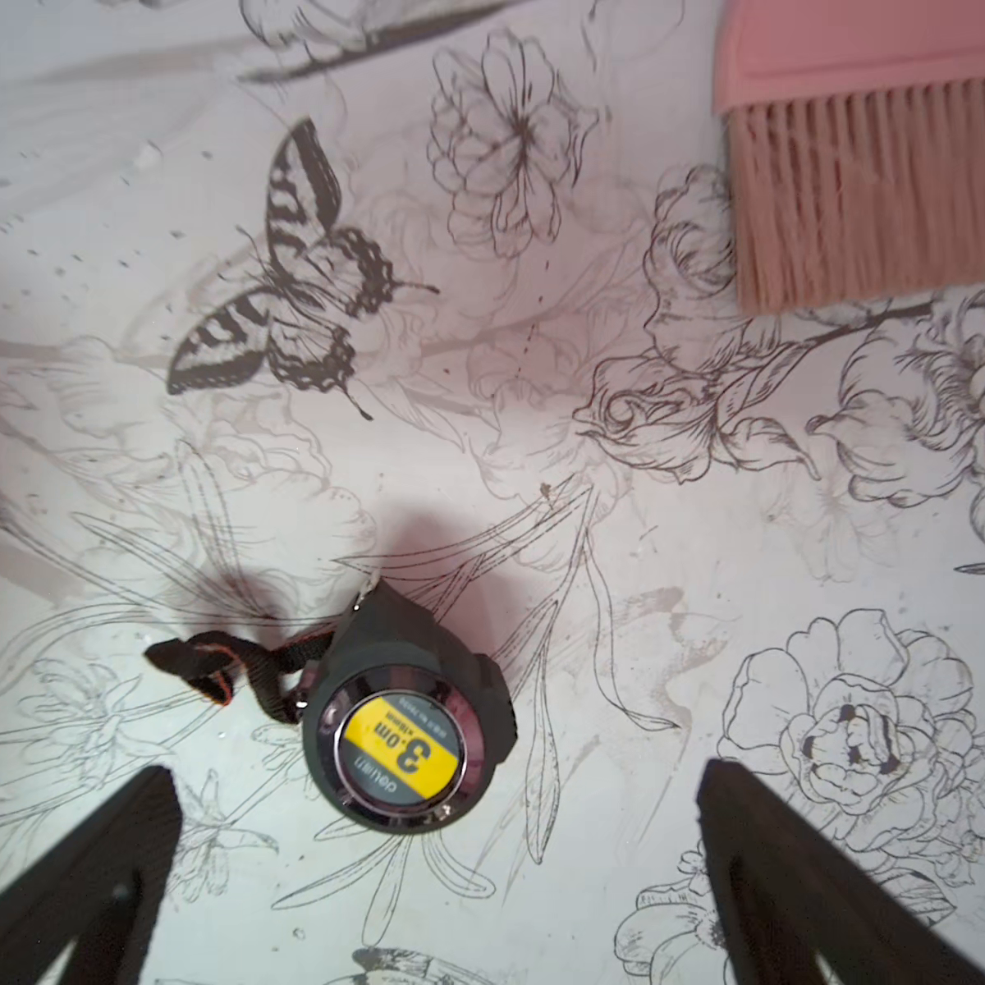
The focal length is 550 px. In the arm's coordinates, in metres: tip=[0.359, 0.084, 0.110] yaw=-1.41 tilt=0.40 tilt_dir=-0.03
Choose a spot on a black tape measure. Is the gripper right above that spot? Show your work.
Black tape measure: pixel (404, 735)
Going straight down, the gripper lands at: (425, 653)
Gap right in the picture ≈ -0.007 m
Gap up in the picture ≈ -0.023 m
Picture right, in the arm's axes = (cos(yaw), sin(yaw)) = (cos(-1.41), sin(-1.41)) = (0.160, -0.987)
Picture up, in the arm's axes = (-sin(yaw), cos(yaw)) = (0.987, 0.160)
Move = gap right × picture right + gap up × picture up = -0.007 × (0.160, -0.987) + (-0.023) × (0.987, 0.160) = (-0.024, 0.003) m
Goal = tip + move = (0.359, 0.084) + (-0.024, 0.003) = (0.335, 0.087) m
Length of the move = √((-0.024)² + 0.003²) = 0.024 m
Lined up (within 0.02 m)? 0.024 ≥ 0.02, so no
